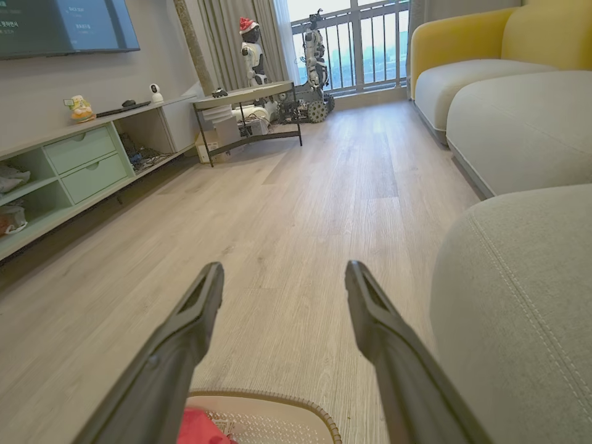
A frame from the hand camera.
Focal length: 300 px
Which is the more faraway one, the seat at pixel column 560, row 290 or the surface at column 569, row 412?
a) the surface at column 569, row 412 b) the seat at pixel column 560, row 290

b)

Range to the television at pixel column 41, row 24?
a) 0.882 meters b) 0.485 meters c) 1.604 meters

c)

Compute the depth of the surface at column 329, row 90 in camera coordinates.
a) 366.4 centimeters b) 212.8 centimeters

a)

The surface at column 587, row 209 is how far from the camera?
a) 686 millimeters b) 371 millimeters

b)

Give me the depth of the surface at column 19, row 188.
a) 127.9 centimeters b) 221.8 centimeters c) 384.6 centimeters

a)

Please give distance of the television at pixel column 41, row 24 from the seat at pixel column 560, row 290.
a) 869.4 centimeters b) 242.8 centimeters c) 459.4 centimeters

b)

